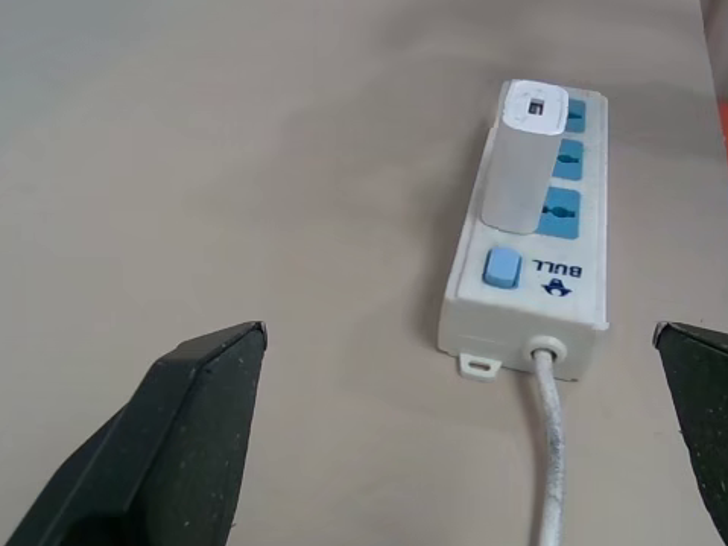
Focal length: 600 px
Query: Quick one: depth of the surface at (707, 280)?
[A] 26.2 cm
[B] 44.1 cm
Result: A
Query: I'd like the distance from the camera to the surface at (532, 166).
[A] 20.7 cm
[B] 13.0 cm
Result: A
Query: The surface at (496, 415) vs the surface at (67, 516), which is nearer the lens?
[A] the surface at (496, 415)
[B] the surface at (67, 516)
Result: B
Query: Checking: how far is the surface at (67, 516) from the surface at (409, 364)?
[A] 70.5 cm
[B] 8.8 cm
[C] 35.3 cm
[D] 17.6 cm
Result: D
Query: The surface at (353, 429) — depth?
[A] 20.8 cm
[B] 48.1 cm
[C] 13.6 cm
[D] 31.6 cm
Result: A
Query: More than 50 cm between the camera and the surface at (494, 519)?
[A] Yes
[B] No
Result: B
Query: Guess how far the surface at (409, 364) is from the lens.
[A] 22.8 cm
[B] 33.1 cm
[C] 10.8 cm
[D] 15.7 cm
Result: A
